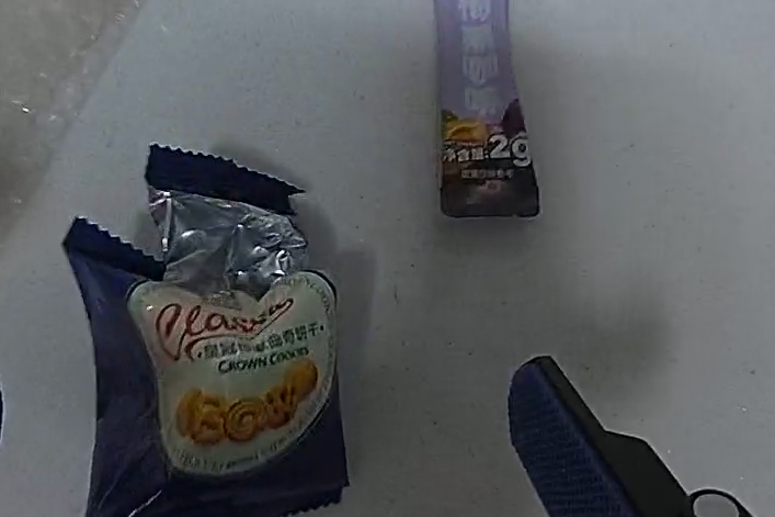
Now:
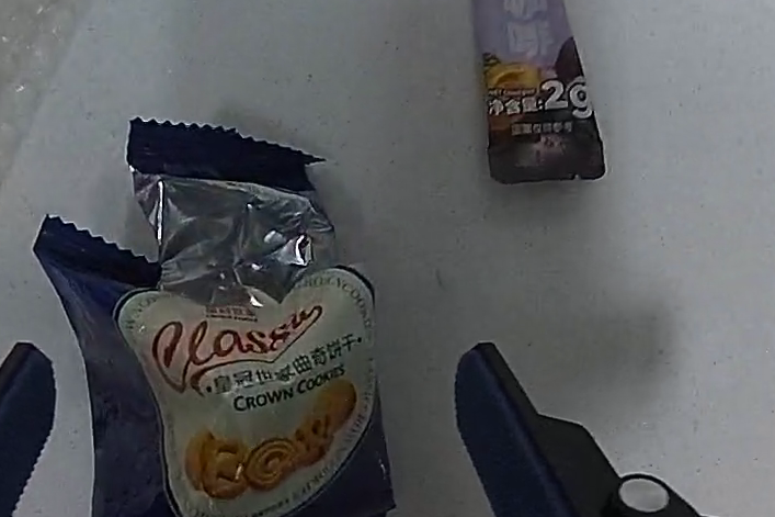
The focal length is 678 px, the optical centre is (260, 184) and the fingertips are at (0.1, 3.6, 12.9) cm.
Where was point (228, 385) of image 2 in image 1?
[215, 352]
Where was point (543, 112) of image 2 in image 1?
[488, 160]
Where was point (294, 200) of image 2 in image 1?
[278, 220]
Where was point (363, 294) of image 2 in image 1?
[327, 292]
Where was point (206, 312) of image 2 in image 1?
[200, 299]
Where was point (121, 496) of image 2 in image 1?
[119, 451]
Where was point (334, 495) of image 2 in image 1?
[297, 459]
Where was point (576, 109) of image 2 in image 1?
[516, 159]
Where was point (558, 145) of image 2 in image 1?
[500, 188]
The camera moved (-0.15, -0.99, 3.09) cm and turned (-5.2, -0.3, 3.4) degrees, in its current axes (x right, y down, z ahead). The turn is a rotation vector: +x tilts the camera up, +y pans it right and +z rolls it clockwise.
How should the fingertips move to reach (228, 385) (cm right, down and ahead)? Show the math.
In image 1: (215, 352)
Lens distortion: small
With the camera's turn undone = (215, 352) rotated by (5.2, 0.3, -3.4) degrees = (227, 290)
Shift in y = 290 - 385 = -95 px
Pixels from centre = 290 - 184 = 106 px
Depth = (focal length · move down - pixels from centre · move ahead) / shift = (678 · (-0.99) - 106 · 3.09) / (-95) = (-671.22 - 327.54) / (-95) = -998.76 / (-95) = 10.5 cm
Right of the camera = (x - centre x) · depth / focal length = (228 - 260) · 10.5 / 678 = -0.5 cm
Down from the camera = (y - centre y) · depth / focal length = (385 - 184) · 10.5 / 678 = 3.1 cm
Offset = (right, down, depth) - fingertips = (-0.5, 3.1, 10.5) - (0.1, 3.6, 12.9) = (-0.6, -0.5, -2.4) cm
Between the fingers? maybe
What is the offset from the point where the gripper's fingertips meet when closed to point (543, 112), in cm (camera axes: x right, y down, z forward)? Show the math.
In image 1: (488, 160)
Lens distortion: too large to triangulate
Depth ≈ 14.1 cm
Right of the camera ≈ 6.3 cm
Down from the camera ≈ -1.6 cm
Offset = (right, down, depth) - fingertips = (6.3, -1.6, 14.1) - (0.1, 3.6, 12.9) = (6.2, -5.2, 1.2) cm
Between the fingers? no
